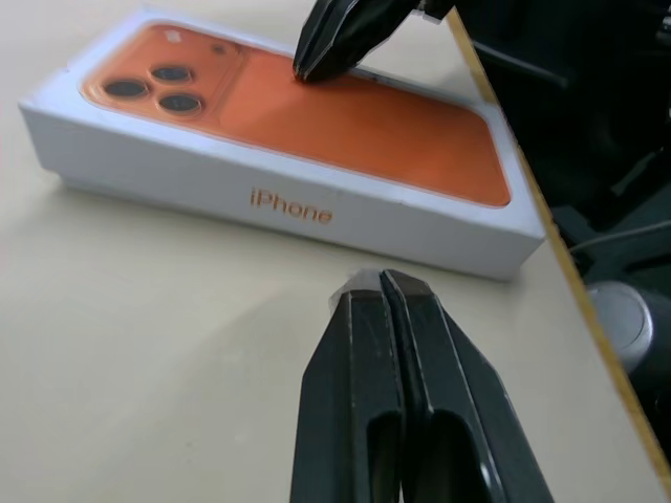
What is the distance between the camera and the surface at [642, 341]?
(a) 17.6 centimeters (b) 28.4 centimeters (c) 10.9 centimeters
b
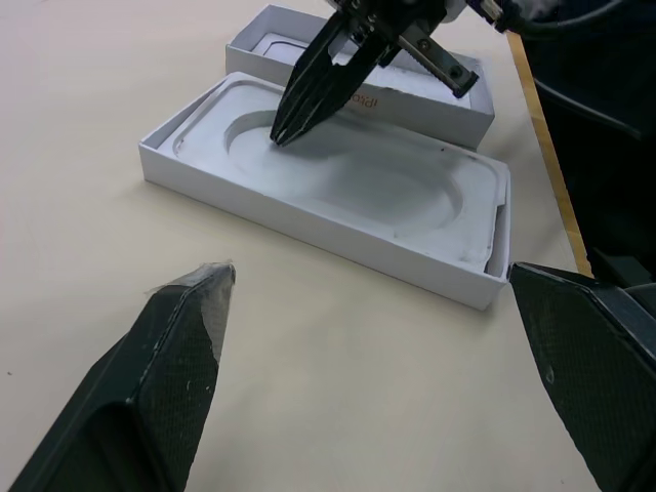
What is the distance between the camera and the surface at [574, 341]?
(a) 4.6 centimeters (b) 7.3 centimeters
b
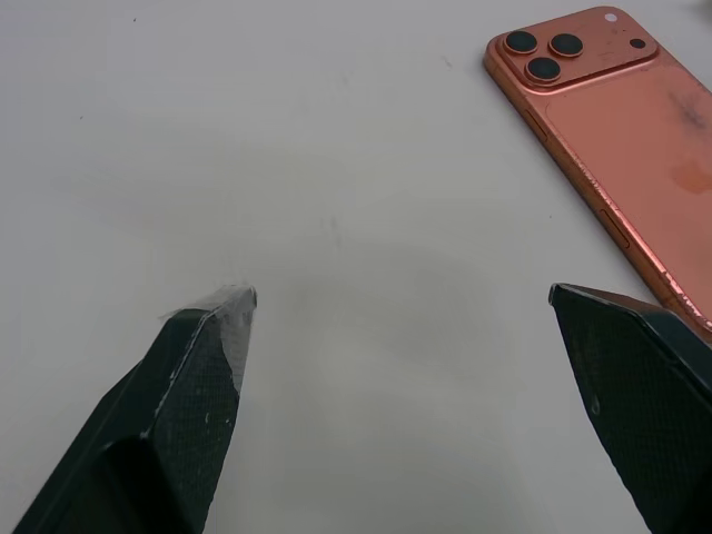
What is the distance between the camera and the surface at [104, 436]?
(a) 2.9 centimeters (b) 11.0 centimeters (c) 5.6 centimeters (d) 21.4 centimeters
c
